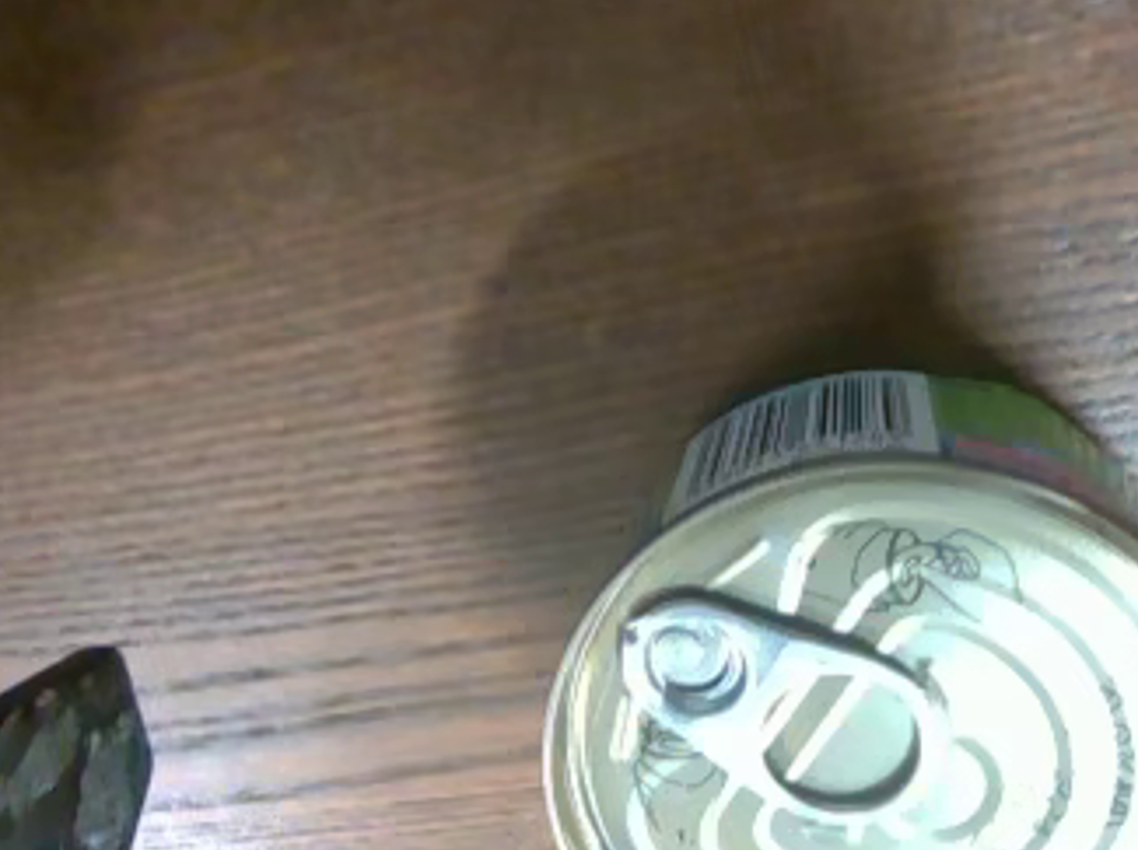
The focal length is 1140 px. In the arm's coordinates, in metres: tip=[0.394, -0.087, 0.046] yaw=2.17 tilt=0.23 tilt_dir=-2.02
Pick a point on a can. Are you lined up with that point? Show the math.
Can: at (898, 715)
Where the gripper would land: (747, 577)
Error right in the picture ≈ 0.016 m
Error up in the picture ≈ -0.016 m
Picture right, in the arm's axes = (cos(yaw), sin(yaw)) = (cos(2.17), sin(2.17)) = (-0.564, 0.826)
Picture up, in the arm's axes = (-sin(yaw), cos(yaw)) = (-0.826, -0.564)
Move = error right × picture right + error up × picture up = 0.016 × (-0.564, 0.826) + (-0.016) × (-0.826, -0.564) = (0.004, 0.022) m
Goal = tip + move = (0.394, -0.087) + (0.004, 0.022) = (0.398, -0.065) m
Distance to move = √(0.004² + 0.022²) = 0.022 m
Lined up (within 0.02 m)? 0.022 ≥ 0.02, so no
